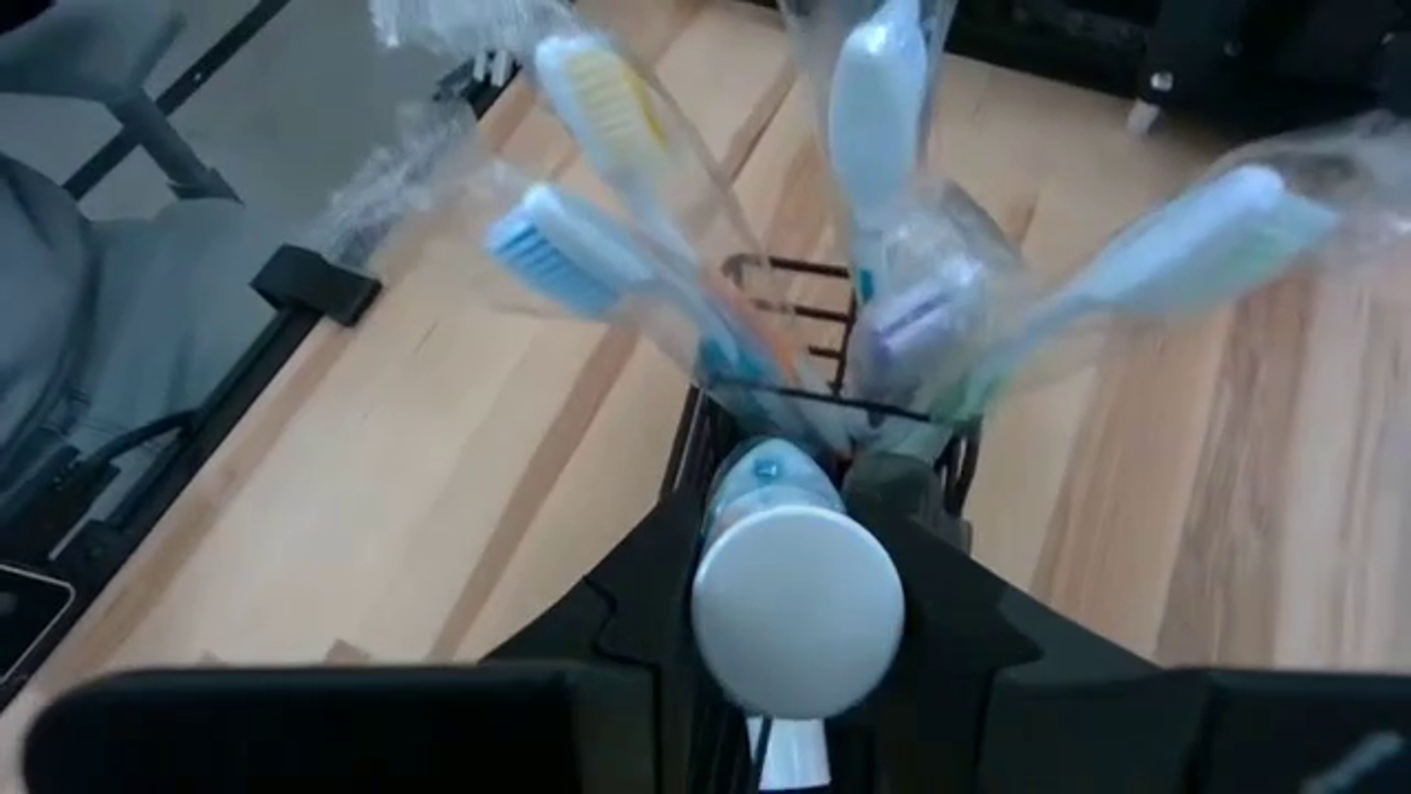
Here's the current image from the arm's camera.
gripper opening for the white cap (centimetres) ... 2.2
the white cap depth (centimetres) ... 7.4
